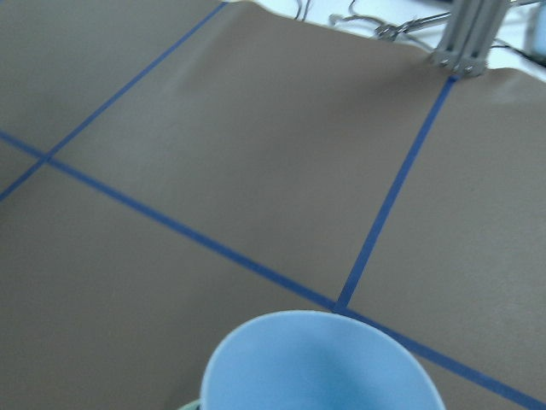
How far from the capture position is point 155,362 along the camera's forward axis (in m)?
0.324

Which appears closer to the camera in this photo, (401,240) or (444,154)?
(401,240)

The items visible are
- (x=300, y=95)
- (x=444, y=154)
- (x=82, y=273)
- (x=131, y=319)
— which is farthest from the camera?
(x=300, y=95)

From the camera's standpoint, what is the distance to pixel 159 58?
1.820 ft

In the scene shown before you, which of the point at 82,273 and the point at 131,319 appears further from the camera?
the point at 82,273

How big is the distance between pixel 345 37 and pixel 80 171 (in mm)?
398

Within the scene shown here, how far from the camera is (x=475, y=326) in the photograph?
12.93 inches

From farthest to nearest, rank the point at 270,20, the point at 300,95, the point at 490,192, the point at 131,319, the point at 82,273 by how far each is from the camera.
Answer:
the point at 270,20, the point at 300,95, the point at 490,192, the point at 82,273, the point at 131,319

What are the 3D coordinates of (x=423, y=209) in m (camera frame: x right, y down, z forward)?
(0.151, 0.006, 0.396)

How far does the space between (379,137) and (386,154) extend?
0.026m

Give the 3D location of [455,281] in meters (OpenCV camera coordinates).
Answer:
(0.164, 0.070, 0.352)

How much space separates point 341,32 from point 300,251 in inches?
14.16

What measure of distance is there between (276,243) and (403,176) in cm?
15.6

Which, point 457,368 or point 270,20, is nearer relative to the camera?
point 457,368

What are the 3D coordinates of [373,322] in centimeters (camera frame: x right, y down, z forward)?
(8.5, 10.1, 33.4)

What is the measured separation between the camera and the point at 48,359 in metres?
0.329

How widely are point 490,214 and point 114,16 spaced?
60.2 centimetres

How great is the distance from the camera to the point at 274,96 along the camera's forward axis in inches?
19.66

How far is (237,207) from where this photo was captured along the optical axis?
0.407 meters

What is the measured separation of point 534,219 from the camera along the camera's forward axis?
38.4cm

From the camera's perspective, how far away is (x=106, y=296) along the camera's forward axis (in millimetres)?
358

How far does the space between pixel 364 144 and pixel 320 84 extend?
116mm

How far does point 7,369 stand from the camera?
0.326 m
